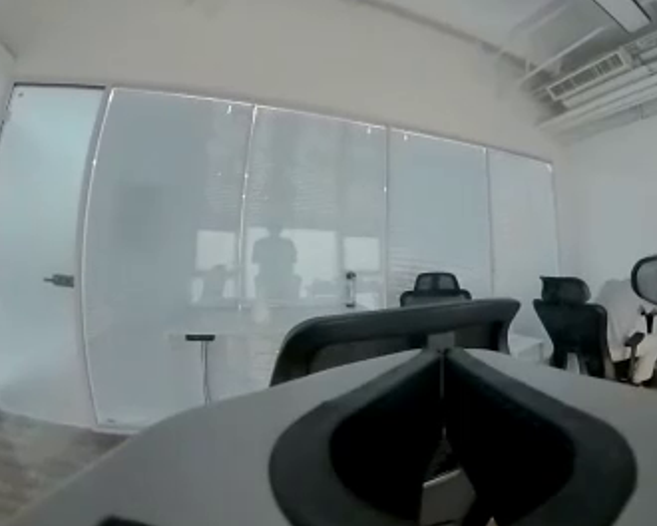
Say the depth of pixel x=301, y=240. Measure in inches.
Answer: About 87.2 inches.
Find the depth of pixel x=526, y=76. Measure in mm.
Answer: About 2230 millimeters.
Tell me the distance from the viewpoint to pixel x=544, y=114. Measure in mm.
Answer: I'd say 2644 millimeters.
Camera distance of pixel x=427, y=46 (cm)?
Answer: Estimated at 232.4 centimeters.
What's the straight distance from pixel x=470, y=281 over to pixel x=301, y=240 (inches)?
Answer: About 59.2 inches, straight-line.
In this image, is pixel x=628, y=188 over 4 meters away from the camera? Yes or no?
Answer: no
